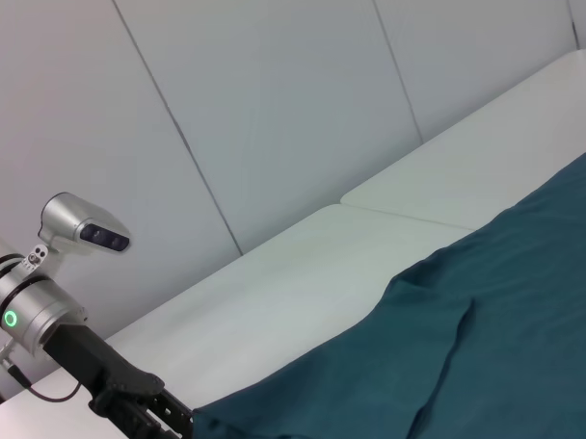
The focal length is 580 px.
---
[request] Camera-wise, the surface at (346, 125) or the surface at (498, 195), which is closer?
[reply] The surface at (498, 195), it seems.
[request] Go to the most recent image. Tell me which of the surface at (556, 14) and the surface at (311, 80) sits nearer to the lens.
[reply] The surface at (311, 80) is nearer.
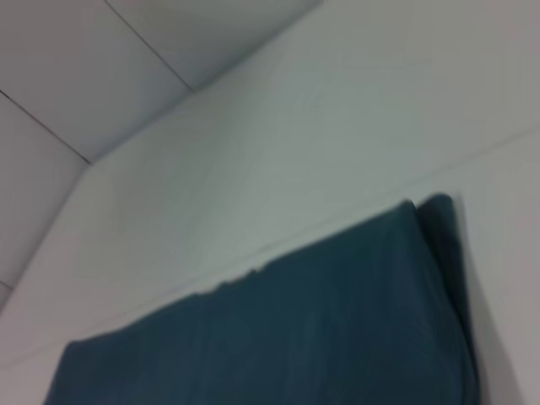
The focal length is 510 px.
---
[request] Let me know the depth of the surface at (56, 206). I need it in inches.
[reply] About 48 inches.
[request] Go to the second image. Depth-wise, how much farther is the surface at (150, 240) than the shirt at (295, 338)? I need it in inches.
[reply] The gap is 13 inches.
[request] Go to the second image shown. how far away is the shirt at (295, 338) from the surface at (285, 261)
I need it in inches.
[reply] Roughly 4 inches.
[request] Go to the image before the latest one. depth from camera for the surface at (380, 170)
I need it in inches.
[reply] About 41 inches from the camera.
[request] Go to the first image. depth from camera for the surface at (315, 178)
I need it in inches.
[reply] Depth: 39 inches.
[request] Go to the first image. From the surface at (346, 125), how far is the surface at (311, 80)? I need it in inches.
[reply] Looks like 4 inches.
